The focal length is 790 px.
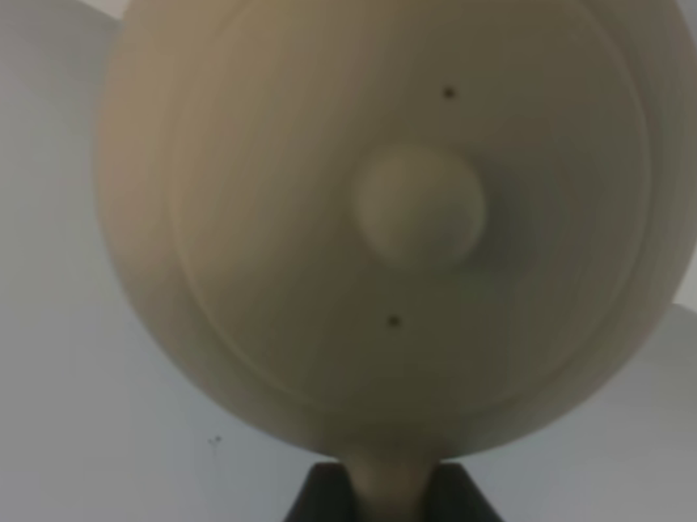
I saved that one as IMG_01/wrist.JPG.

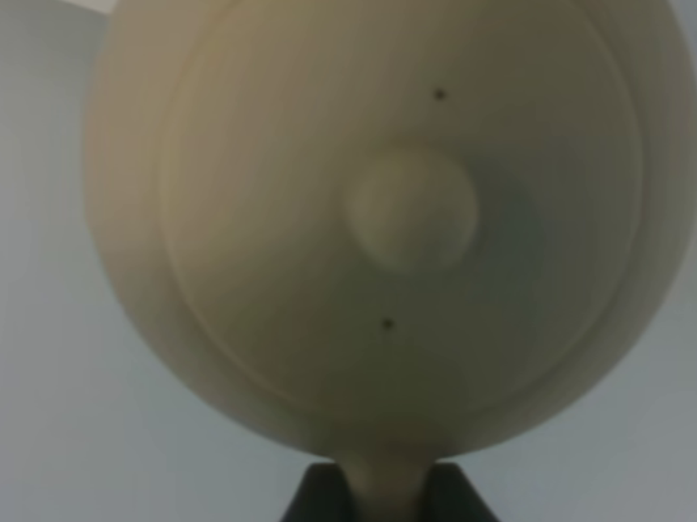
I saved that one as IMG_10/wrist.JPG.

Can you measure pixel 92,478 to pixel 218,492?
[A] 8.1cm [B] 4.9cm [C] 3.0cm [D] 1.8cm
B
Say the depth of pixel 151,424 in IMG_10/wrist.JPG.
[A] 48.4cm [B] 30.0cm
B
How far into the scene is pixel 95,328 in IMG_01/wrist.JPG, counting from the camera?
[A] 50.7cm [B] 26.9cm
B
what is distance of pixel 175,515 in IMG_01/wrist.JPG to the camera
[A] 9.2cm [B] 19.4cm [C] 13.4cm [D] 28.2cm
D
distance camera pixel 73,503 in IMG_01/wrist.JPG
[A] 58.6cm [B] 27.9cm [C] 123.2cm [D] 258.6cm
B
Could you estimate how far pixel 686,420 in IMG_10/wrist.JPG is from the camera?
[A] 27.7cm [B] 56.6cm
A
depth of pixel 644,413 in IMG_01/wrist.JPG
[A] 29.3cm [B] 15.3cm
A
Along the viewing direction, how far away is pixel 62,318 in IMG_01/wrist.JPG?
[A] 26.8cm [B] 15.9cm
A
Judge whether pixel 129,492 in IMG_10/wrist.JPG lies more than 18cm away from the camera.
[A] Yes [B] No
A
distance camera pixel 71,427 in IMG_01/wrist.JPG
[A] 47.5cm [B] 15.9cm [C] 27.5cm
C
